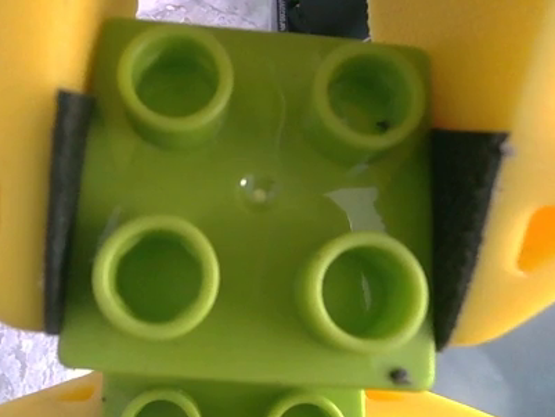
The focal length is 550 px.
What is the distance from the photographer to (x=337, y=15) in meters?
0.410

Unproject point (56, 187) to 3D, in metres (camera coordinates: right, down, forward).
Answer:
(-0.016, -0.001, 0.037)

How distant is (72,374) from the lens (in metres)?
0.219

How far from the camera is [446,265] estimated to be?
0.046 meters

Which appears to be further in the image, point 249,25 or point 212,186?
point 249,25

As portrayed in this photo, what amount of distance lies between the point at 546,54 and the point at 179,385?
0.043m

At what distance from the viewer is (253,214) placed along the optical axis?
0.153 feet

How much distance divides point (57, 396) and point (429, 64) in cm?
6.3

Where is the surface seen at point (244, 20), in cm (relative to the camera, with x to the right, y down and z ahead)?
(-2.5, -14.0, 40.0)

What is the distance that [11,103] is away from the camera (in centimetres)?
3.3

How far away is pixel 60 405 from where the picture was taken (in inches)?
2.78

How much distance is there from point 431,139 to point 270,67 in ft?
0.051

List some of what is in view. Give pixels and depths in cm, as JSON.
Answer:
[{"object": "lime-green four-stud brick", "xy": [247, 227], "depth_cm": 4.6}]

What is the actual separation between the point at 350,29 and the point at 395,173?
39.0 centimetres

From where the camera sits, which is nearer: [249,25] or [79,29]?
[79,29]

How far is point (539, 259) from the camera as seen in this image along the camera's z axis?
0.046 meters

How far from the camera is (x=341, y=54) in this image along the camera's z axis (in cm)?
4.6
